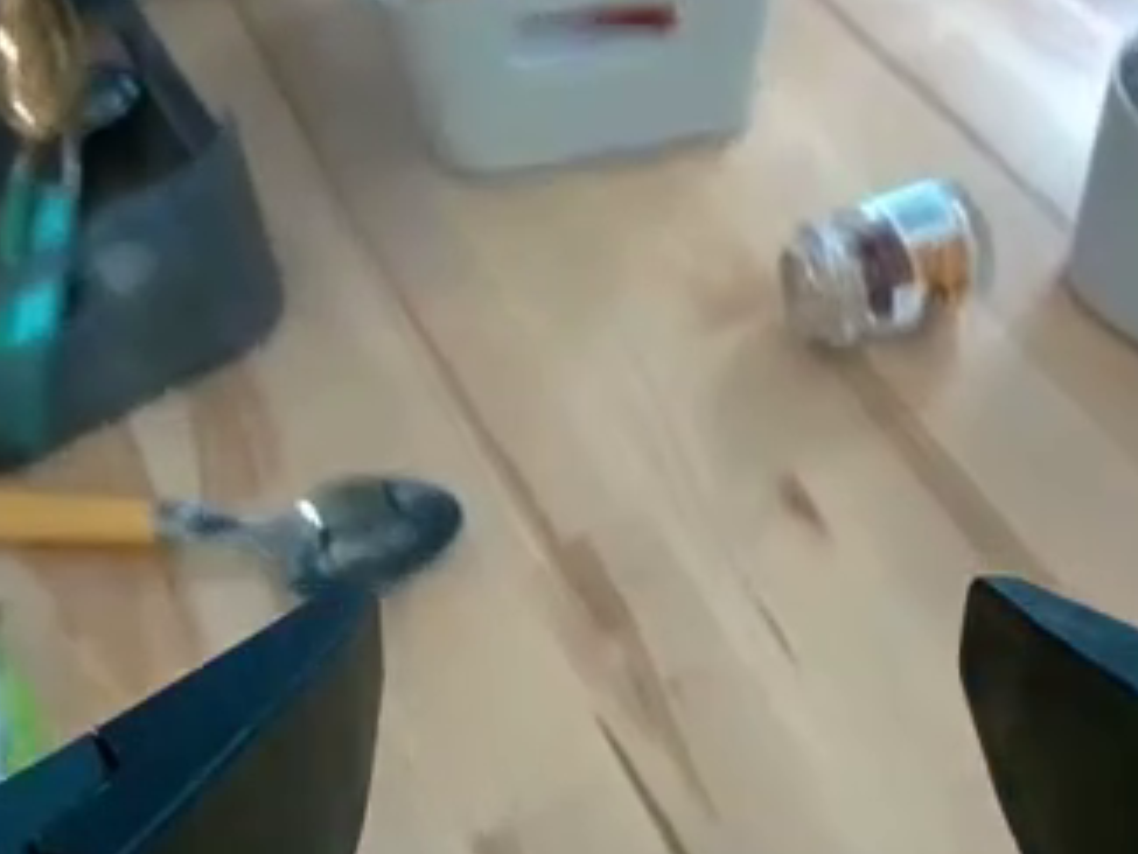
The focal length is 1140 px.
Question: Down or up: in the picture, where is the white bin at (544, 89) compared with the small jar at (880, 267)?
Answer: up

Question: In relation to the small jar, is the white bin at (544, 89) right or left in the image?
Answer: left

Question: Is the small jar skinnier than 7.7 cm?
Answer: yes

